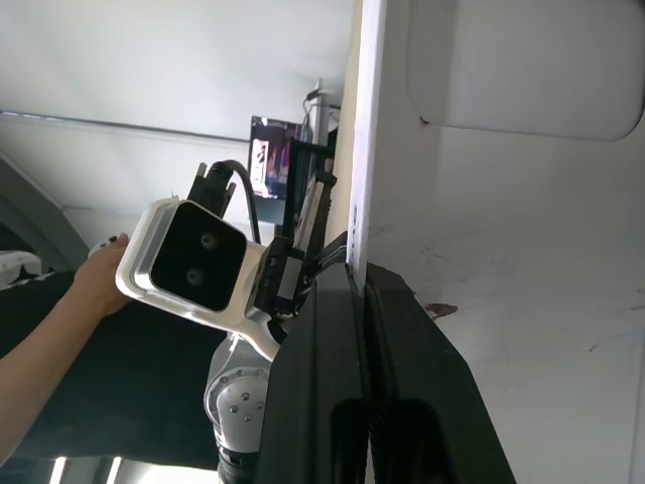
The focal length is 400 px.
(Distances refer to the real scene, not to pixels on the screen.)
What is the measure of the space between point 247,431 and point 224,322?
4.63 inches

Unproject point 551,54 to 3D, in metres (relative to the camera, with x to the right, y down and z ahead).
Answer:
(0.074, -0.059, 0.125)

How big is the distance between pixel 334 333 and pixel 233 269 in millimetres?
132

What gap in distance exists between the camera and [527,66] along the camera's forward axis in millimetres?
124

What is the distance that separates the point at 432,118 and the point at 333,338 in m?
0.079

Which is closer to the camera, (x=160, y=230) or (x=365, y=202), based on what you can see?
(x=365, y=202)

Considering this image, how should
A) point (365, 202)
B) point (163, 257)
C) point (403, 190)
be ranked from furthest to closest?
1. point (163, 257)
2. point (403, 190)
3. point (365, 202)

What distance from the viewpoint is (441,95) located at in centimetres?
11.7

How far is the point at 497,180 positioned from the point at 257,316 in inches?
4.84

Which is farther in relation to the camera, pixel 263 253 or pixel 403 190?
pixel 263 253

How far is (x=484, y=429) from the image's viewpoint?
0.189ft

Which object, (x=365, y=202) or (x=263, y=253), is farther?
(x=263, y=253)

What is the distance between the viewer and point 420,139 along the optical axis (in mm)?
118

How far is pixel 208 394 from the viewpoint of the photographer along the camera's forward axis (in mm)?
261

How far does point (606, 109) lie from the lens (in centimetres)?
12.7

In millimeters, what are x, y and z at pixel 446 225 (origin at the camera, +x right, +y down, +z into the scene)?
(38, -5, 118)

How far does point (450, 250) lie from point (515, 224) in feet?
0.075

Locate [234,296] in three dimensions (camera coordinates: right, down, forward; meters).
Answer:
(-0.040, 0.027, 0.192)

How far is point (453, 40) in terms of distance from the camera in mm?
118

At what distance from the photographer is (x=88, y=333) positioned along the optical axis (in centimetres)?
62.7

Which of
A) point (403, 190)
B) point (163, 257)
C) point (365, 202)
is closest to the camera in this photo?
point (365, 202)

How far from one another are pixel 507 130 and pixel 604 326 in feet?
0.225

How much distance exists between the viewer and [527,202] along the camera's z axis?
12.3 cm
